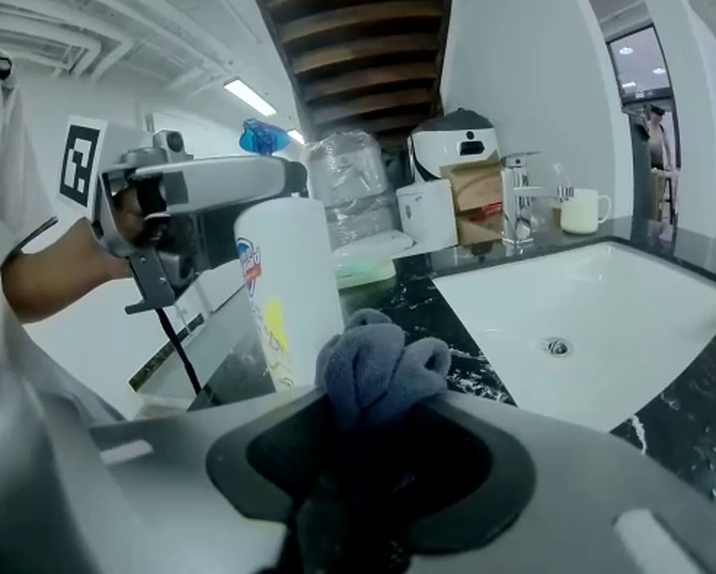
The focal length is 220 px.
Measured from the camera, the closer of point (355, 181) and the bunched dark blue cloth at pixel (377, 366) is the bunched dark blue cloth at pixel (377, 366).
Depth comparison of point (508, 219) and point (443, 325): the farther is point (508, 219).
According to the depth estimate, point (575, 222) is 328mm from the camera.
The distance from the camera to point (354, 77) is 1387mm.
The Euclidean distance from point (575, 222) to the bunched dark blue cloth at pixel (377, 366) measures 538mm.
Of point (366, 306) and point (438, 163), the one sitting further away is point (438, 163).
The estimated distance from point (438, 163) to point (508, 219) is 963mm.
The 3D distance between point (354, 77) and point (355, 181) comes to 1093mm.
